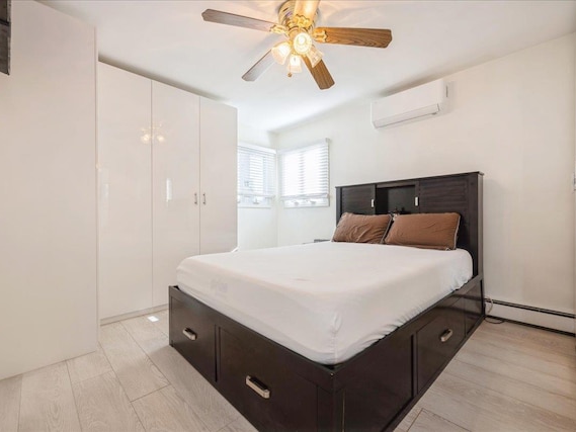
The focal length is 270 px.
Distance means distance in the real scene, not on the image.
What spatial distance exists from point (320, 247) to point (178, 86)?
2.40 meters

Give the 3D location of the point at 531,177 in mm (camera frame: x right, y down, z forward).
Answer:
(2118, -334, 2295)

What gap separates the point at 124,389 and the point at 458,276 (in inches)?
88.6

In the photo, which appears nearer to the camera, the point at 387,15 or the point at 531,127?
the point at 387,15

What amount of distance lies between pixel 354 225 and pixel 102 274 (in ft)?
8.15

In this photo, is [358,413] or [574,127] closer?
[358,413]

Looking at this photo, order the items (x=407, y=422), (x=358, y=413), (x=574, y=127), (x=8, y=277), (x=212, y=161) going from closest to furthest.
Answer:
(x=358, y=413) → (x=407, y=422) → (x=8, y=277) → (x=574, y=127) → (x=212, y=161)

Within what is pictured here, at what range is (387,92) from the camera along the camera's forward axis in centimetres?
315

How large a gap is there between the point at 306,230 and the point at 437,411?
10.0ft

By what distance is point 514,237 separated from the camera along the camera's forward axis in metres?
2.39

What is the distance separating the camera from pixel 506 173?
2.42 meters

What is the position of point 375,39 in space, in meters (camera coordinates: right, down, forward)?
(0.57, -1.15, 1.76)

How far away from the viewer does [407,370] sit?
4.33 feet

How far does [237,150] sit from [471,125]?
2.76 meters

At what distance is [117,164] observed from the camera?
262 cm

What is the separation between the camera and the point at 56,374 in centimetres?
174

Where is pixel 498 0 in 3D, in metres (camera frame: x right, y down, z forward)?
(1.41, -1.44, 1.78)

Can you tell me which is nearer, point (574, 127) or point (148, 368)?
point (148, 368)

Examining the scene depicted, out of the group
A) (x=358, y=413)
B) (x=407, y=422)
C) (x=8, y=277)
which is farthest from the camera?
(x=8, y=277)

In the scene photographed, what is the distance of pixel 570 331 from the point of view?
2.09 m

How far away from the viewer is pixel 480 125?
256cm

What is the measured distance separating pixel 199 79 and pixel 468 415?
3.44 meters

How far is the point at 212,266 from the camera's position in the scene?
5.50 feet
